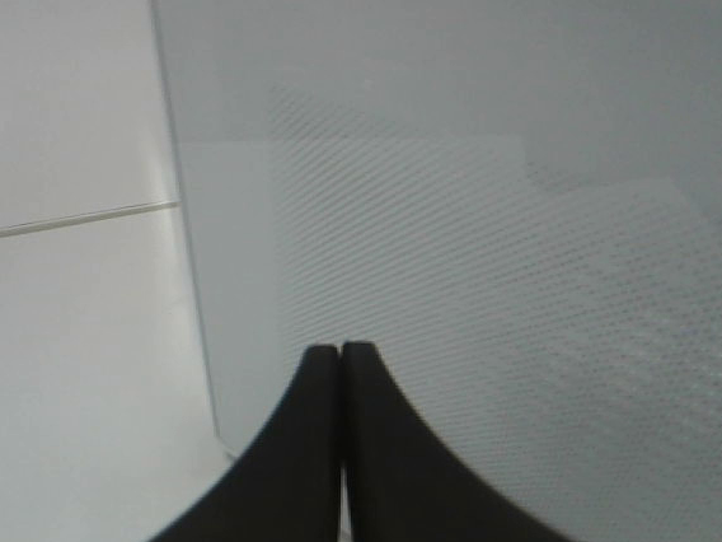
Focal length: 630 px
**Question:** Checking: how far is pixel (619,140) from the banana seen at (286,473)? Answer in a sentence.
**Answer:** I can't find the banana in this picture.

**Question:** Can you tell how far pixel (195,206) is from the camera? Answer in a sentence.
**Answer:** That's 8.8 inches.

**Question:** Is pixel (223,239) in front of pixel (459,384), as seen from the camera? True or false?
**Answer:** false

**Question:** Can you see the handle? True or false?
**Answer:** false

**Question:** Where in the image do you see the microwave door, and how far from the camera (in inches)?
**Answer:** (510,277), 6.4 inches

